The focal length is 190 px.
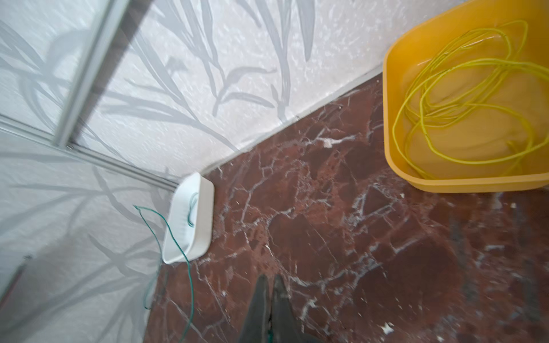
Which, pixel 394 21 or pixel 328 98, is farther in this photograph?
pixel 328 98

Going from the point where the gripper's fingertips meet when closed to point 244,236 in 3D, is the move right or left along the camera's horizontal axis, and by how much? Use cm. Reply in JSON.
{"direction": "left", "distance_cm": 5.4}

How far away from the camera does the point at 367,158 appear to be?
0.341 meters

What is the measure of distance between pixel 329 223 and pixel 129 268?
0.719 metres

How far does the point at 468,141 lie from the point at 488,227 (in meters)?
0.105

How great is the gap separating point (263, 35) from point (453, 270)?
45.0cm

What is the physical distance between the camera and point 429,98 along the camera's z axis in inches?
12.00

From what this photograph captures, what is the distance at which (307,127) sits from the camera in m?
0.464

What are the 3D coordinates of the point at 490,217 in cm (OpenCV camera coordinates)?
(25.8, 4.8, 22.3)

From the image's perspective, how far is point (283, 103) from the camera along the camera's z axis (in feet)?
1.666

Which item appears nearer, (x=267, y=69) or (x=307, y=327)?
(x=307, y=327)

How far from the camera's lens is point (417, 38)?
0.304m

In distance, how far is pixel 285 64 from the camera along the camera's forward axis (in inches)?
16.66

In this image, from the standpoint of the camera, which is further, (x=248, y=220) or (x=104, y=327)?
(x=104, y=327)

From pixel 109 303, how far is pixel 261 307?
811mm

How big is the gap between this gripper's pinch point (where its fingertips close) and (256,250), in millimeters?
354

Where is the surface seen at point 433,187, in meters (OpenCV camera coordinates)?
(0.199, 0.017, 0.232)

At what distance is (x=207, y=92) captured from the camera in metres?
0.483

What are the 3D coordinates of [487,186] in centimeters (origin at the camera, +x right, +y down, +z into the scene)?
(22.9, 1.3, 20.0)

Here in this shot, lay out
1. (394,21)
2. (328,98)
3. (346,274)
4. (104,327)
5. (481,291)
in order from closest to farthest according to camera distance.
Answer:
(481,291) < (346,274) < (394,21) < (328,98) < (104,327)

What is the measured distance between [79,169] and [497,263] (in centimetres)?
99.2

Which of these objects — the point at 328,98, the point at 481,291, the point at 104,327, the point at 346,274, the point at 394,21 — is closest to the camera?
the point at 481,291

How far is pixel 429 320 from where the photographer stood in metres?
0.224

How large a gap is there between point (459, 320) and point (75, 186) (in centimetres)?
94.3

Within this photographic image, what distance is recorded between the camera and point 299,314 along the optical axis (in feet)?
1.051

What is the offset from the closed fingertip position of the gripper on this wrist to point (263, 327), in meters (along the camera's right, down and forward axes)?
(0.000, -0.003, -0.031)

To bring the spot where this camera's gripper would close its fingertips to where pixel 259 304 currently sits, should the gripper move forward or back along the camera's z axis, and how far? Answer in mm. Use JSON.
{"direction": "back", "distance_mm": 22}
